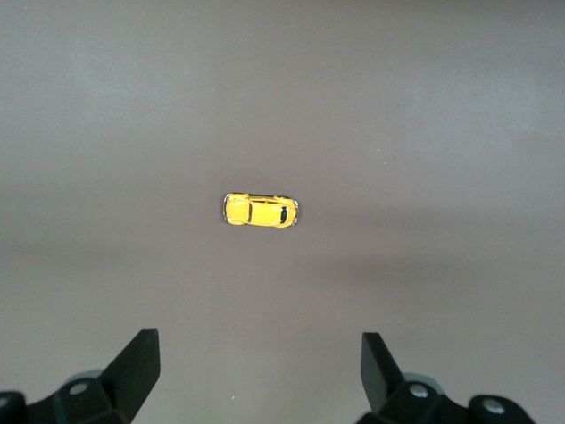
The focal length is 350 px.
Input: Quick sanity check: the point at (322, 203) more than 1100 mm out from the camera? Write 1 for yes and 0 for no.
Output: 0
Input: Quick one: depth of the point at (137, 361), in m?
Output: 0.129
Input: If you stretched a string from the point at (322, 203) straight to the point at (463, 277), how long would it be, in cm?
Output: 27.3
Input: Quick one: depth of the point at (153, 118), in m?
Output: 0.499
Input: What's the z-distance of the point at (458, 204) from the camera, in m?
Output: 0.544
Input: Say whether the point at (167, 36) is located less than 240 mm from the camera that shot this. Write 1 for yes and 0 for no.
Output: 0
